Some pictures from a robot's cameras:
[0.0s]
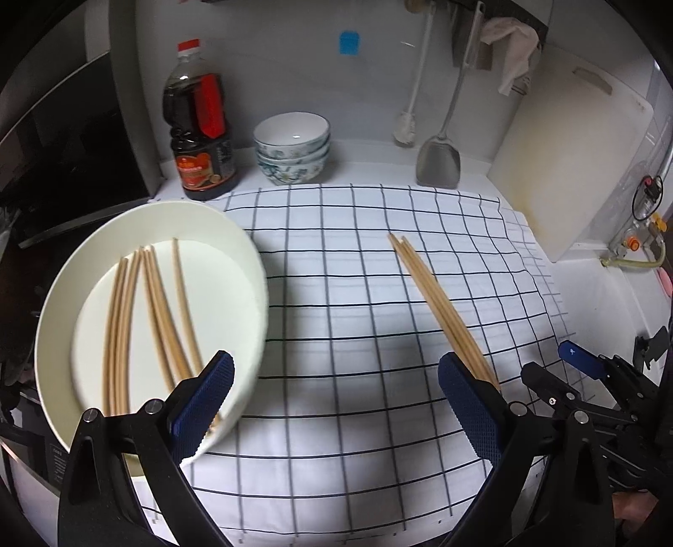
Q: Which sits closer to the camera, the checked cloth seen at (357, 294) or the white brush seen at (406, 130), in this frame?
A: the checked cloth
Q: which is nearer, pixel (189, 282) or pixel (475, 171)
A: pixel (189, 282)
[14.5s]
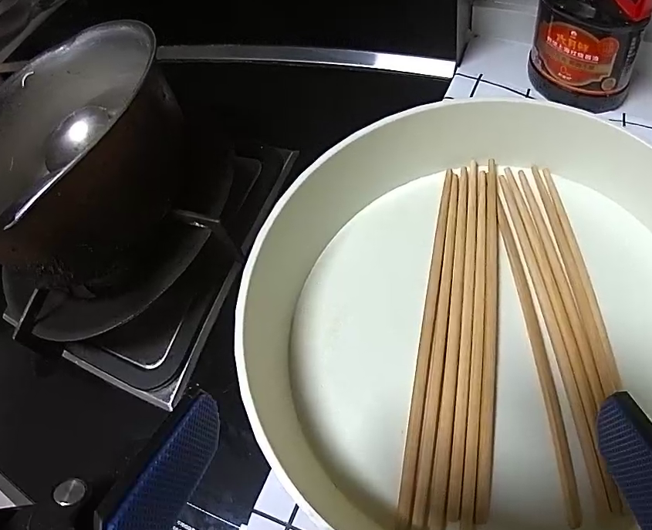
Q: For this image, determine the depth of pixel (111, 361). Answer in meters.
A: 0.328 meters
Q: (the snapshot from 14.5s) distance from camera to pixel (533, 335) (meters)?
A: 0.254 meters
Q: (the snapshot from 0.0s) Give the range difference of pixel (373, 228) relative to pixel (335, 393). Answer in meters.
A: 0.129 meters
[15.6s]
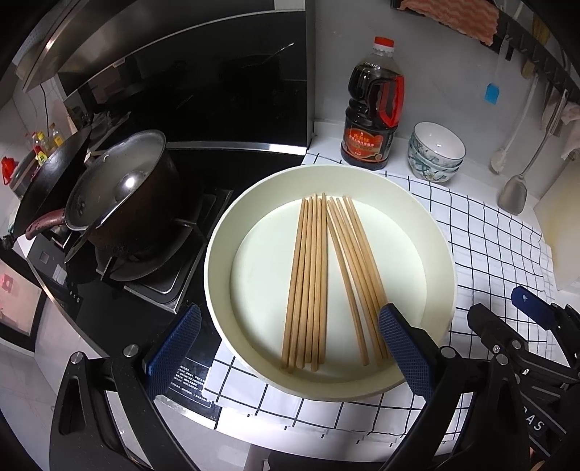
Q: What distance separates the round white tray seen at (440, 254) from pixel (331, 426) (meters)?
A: 0.251 meters
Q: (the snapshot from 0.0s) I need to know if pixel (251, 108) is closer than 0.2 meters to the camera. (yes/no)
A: no
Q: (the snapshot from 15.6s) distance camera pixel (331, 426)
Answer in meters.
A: 0.191 meters
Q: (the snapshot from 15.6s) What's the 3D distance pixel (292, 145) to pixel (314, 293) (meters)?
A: 0.320 meters
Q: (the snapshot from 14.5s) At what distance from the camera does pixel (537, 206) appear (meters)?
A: 0.297 meters
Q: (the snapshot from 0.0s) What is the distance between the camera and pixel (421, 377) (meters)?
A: 0.244 meters
